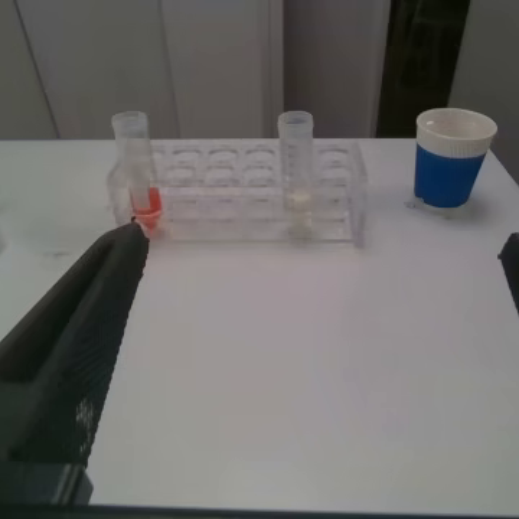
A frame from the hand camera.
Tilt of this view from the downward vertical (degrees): 51°
